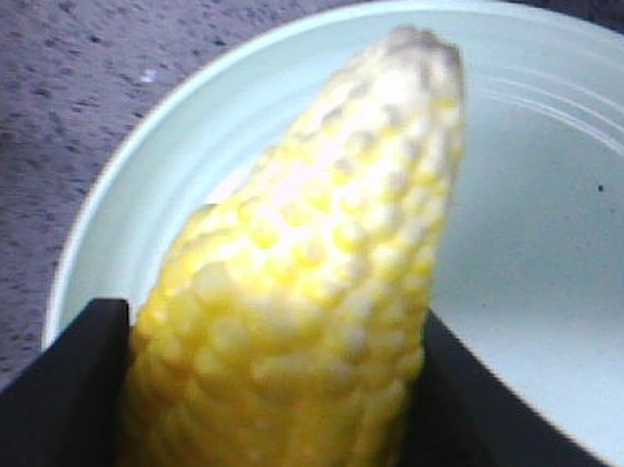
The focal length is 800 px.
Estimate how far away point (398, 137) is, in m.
0.097
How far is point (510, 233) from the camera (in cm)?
20.7
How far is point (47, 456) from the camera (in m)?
0.076
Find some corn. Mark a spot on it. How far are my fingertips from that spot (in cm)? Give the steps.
Where the fingertips would meet: at (261, 358), depth ≈ 12.0 cm
Corn: at (265, 400), depth ≈ 9.3 cm
Ahead = object depth − fingertip depth = 9.3 − 12.0 = -2.7 cm
Right of the fingertips ≈ 0.0 cm
Down from the fingertips ≈ -0.2 cm
Straight-line distance = √(ahead² + right² + down²) = √((-2.7)² + 0.0² + (-0.2)²) = 2.7 cm
